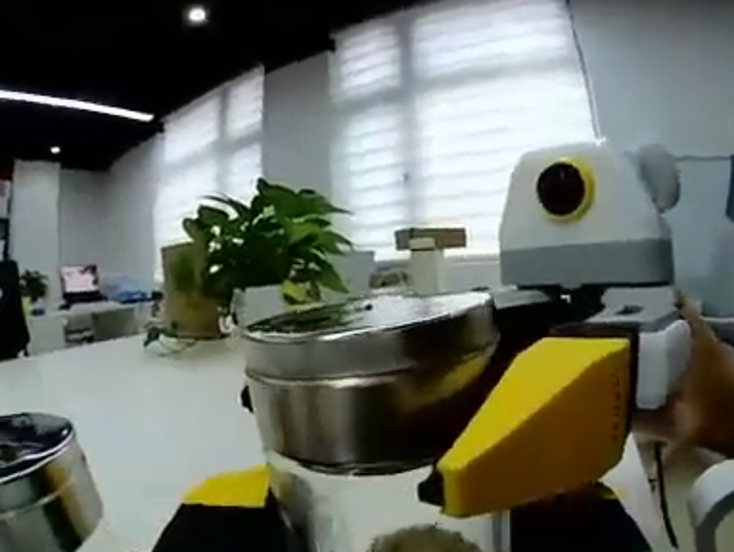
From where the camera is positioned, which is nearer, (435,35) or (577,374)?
(577,374)

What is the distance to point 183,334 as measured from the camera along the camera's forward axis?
0.953 m

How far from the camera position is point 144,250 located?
401.4cm

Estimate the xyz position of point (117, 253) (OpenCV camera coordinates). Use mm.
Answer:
(-3120, -300, 4344)

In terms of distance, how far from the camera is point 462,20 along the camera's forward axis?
7.256 feet

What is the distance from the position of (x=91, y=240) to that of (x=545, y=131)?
5222 mm

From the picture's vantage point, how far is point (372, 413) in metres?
0.061

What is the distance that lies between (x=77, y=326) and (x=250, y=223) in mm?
3727

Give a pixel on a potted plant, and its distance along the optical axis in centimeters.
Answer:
(255, 250), 80.8 centimeters

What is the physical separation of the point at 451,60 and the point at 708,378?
2605 mm

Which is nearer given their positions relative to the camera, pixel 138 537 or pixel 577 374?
pixel 577 374

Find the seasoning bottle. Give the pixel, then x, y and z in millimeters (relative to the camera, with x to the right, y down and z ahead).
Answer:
(395, 526), at (5, 46, 65)

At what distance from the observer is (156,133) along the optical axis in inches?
153.64

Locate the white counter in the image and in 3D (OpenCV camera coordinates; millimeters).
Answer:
[140,401], at (-313, 166, 471)

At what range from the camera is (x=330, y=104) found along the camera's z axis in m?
2.714

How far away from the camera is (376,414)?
0.199 ft

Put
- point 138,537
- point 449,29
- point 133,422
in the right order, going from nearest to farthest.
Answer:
1. point 138,537
2. point 133,422
3. point 449,29

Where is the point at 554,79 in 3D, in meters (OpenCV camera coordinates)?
(1.071, -1.169, 1.977)

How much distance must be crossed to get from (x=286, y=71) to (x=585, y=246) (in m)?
3.273

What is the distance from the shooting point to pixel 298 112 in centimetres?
285.1
